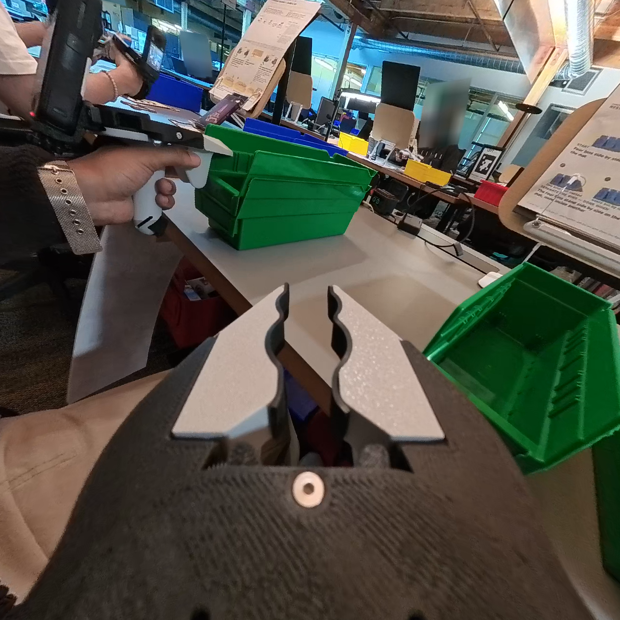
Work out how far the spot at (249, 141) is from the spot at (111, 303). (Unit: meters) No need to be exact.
That's roughly 0.51 meters.
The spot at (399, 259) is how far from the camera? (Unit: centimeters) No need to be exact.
About 53 centimeters from the camera.
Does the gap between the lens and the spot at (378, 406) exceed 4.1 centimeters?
yes
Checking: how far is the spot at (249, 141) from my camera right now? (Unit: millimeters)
The depth is 364 millimeters.
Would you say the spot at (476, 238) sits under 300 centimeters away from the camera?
yes
